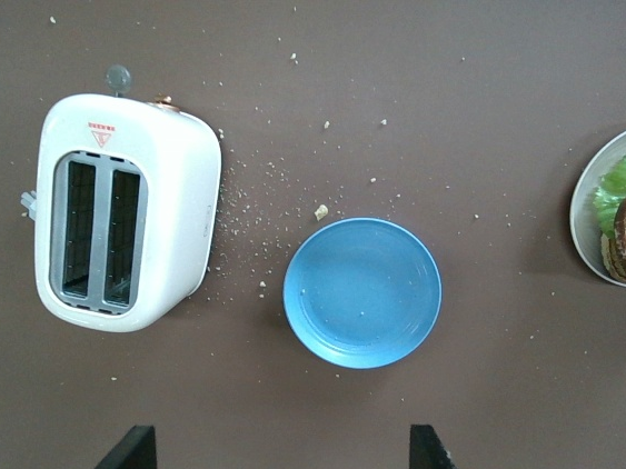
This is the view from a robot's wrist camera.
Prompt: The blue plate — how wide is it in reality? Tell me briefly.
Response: Looks like 0.197 m.

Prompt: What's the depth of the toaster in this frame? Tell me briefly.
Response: Close to 0.407 m.

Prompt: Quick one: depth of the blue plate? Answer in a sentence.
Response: The depth is 0.556 m.

